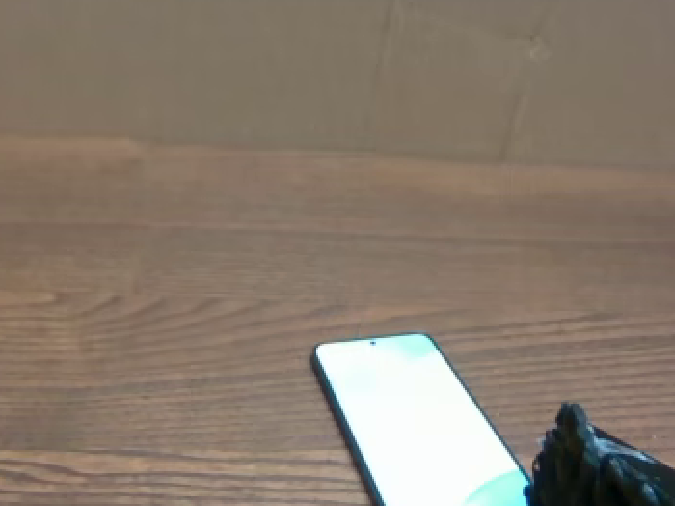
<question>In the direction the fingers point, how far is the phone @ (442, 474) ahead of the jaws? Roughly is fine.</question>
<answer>6 in</answer>
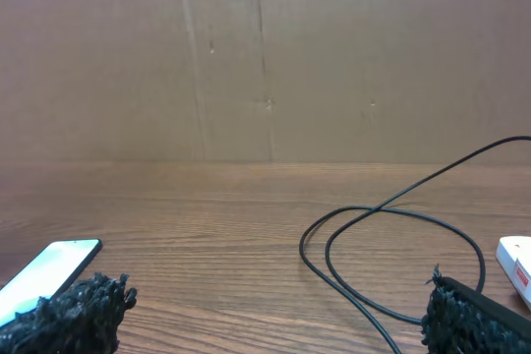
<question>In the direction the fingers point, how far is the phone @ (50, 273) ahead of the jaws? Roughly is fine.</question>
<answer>9 in</answer>
